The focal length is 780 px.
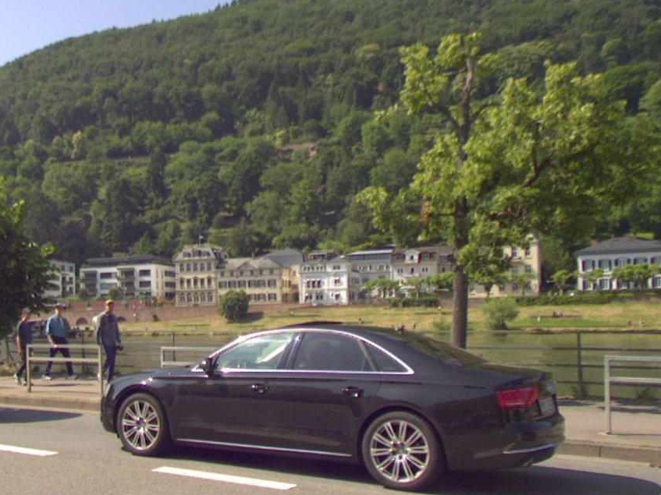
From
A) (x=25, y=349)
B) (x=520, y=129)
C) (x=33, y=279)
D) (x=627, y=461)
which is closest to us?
(x=627, y=461)

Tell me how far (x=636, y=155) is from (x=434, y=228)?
3.02 meters

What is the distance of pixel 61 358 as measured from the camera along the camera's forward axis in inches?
659

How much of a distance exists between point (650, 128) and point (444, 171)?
2785 millimetres

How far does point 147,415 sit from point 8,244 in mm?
11451

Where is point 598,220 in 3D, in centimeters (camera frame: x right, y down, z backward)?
(424, -38, -1413)

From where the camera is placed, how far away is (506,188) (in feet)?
40.4

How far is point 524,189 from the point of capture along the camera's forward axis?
12.3 meters

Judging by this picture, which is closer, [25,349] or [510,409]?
[510,409]

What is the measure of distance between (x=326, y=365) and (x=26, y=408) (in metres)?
8.02

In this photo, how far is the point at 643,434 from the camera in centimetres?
1029

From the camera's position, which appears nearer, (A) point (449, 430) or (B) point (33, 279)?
(A) point (449, 430)

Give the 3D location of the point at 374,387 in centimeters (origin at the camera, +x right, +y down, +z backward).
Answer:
(38, 125, -736)

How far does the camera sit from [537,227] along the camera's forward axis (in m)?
12.4

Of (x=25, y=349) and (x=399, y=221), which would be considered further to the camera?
(x=25, y=349)

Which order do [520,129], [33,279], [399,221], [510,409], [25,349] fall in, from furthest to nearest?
[33,279], [25,349], [399,221], [520,129], [510,409]

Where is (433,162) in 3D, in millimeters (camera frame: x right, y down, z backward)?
(1628, -1360, -13896)

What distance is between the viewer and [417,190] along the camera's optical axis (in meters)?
13.2

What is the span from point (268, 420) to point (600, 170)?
686cm

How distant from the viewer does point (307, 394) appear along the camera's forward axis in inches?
295

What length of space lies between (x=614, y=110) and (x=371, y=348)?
668cm

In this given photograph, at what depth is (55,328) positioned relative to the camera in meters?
16.7

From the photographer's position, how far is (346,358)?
28.9 ft
